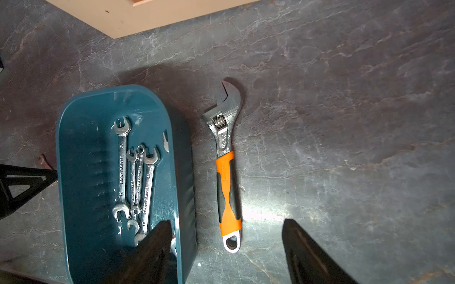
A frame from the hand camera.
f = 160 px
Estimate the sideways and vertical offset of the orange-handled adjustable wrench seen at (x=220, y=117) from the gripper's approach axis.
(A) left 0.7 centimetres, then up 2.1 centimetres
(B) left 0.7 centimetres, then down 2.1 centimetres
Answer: A
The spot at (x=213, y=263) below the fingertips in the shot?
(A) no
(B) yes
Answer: B
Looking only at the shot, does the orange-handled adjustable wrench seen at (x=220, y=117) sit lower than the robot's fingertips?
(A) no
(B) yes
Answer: A
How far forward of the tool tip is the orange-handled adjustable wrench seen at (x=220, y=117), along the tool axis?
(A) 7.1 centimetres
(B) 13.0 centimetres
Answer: B
